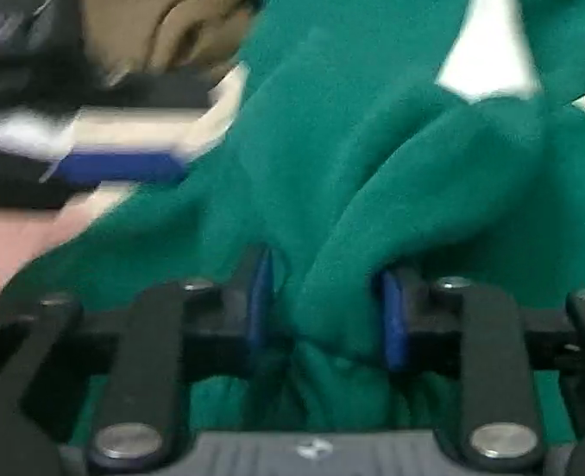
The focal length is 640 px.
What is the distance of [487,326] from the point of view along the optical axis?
0.09m

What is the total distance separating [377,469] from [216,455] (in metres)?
0.02

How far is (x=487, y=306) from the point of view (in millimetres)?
91

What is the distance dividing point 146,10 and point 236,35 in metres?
0.09

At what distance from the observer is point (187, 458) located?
0.06 meters

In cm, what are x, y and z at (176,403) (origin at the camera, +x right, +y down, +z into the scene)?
(-1.3, 1.9, 7.0)

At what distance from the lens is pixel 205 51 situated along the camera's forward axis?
0.54m

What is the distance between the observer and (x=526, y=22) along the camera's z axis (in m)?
0.37

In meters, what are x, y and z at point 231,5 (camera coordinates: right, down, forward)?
(-0.060, -0.221, 0.582)

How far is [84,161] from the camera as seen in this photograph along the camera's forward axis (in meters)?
0.27

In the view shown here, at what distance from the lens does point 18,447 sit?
0.06m

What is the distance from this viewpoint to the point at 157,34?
542 millimetres

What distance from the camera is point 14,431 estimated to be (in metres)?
0.06

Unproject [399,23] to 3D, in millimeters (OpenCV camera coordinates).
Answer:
(59, -115, 328)
